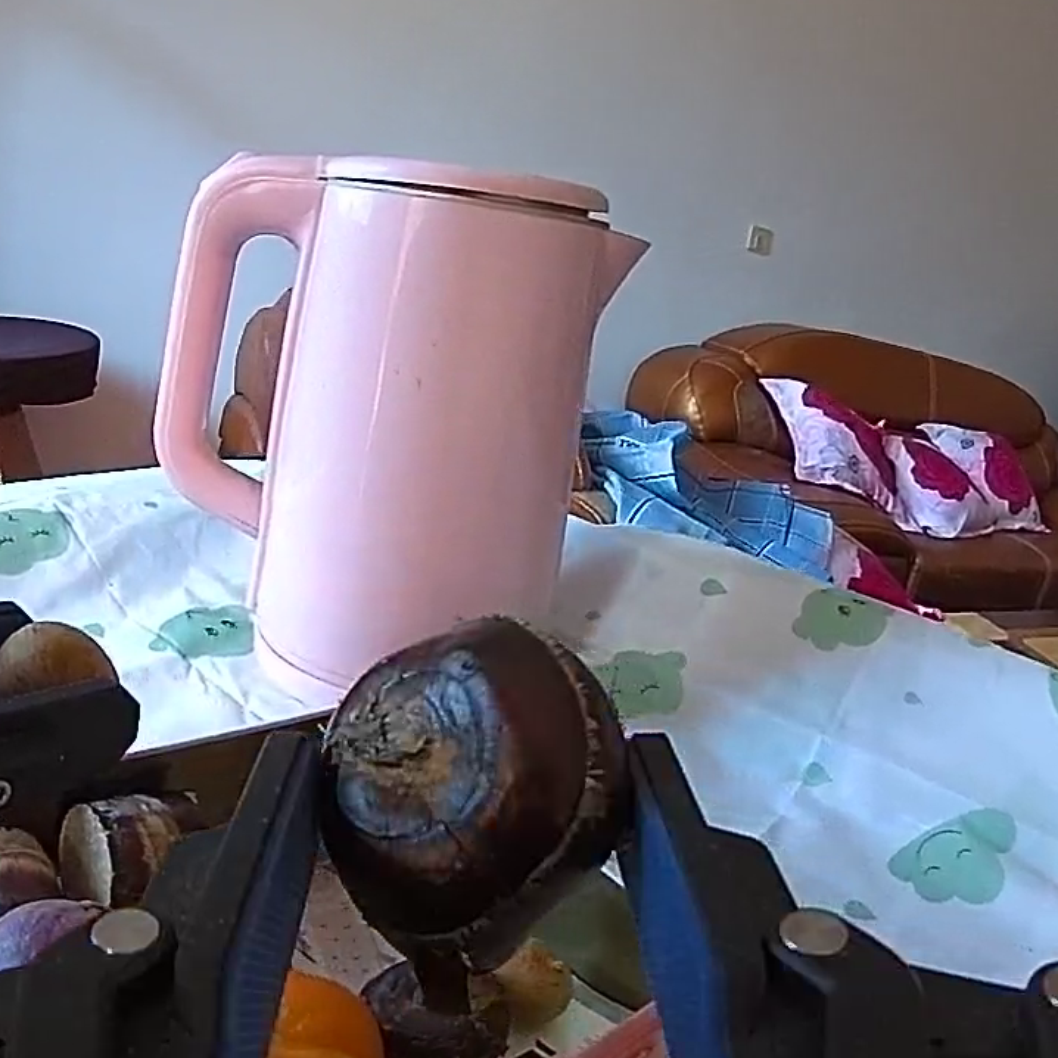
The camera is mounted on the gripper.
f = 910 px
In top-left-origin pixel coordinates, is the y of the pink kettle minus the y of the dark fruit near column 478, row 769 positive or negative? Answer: negative
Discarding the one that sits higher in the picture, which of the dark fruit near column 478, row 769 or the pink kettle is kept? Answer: the dark fruit
